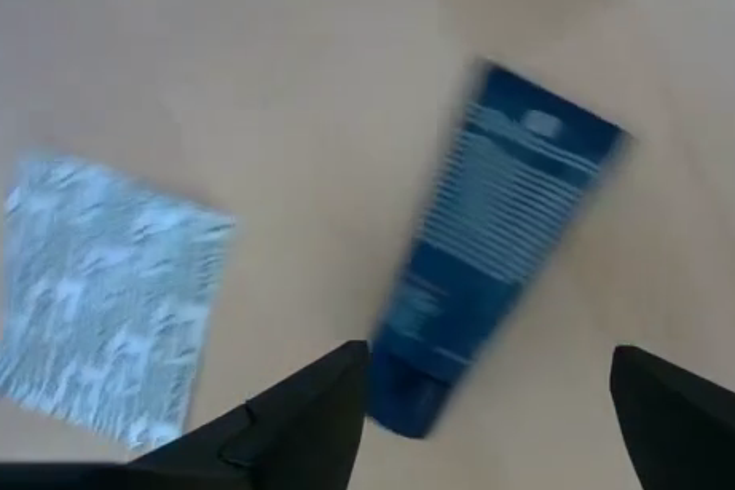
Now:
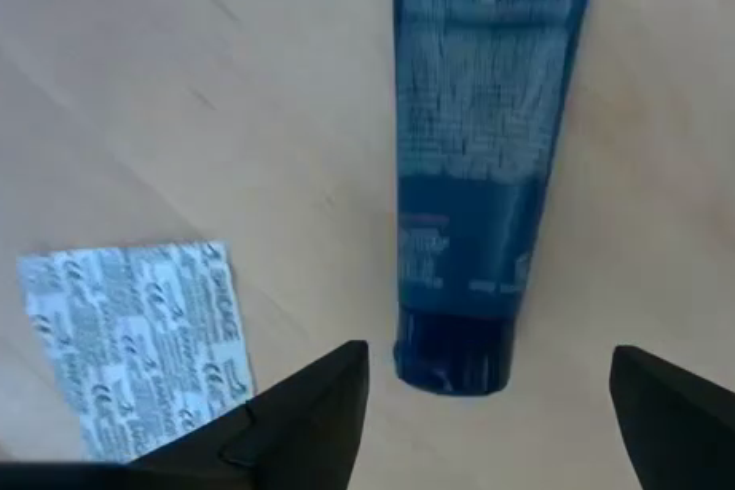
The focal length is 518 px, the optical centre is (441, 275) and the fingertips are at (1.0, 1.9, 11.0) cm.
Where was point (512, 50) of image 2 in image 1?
[540, 180]
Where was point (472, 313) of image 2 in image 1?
[428, 370]
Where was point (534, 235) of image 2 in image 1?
[498, 325]
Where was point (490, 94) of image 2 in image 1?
[511, 205]
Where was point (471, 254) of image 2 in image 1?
[450, 326]
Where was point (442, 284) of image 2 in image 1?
[421, 341]
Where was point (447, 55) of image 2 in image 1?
[491, 162]
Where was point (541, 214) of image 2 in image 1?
[512, 313]
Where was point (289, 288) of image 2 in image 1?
[271, 283]
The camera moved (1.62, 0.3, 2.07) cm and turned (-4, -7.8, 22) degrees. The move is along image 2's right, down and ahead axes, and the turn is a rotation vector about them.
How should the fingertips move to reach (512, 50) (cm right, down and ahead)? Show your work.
Match in image 1: (540, 180)
Lens distortion: small
Corrected for the turn = (540, 180) rotated by (4, 7.8, -22) degrees = (563, 94)
Disparity in x = 563 − 512 = 51 px
Pixels from centre = 563 − 441 = 122 px
Depth = (focal length × move right − pixels from centre × move ahead) / disparity = (518 × 1.62 − 122 × 2.07) / 51 = (839.16 − 252.54) / 51 = 586.62 / 51 = 11.5 cm
Right of the camera = (x − centre x) × depth / focal length = (512 − 441) × 11.5 / 518 = 1.6 cm
Down from the camera = (y − centre y) × depth / focal length = (50 − 275) × 11.5 / 518 = -5.0 cm
From the fingertips = (right, down, depth) − fingertips = (1.6, -5.0, 11.5) − (1.0, 1.9, 11.0) = (0.6, -6.9, 0.5) cm
If I closed now, would that point be between the fingertips? no
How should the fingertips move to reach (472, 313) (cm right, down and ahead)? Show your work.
Match in image 1: (428, 370)
Lens distortion: small
Corrected for the turn = (428, 370) rotated by (4, 7.8, -22) degrees = (527, 319)
Disparity in x = 527 − 472 = 55 px
Pixels from centre = 527 − 441 = 86 px
Depth = (focal length × move right − pixels from centre × move ahead) / disparity = (518 × 1.62 − 86 × 2.07) / 55 = (839.16 − 178.02) / 55 = 661.14 / 55 = 12.0 cm
Right of the camera = (x − centre x) × depth / focal length = (472 − 441) × 12.0 / 518 = 0.7 cm
Down from the camera = (y − centre y) × depth / focal length = (313 − 275) × 12.0 / 518 = 0.9 cm
From the fingertips = (right, down, depth) − fingertips = (0.7, 0.9, 12.0) − (1.0, 1.9, 11.0) = (-0.3, -1.0, 1.0) cm
If I closed now, would that point be between the fingertips? maybe
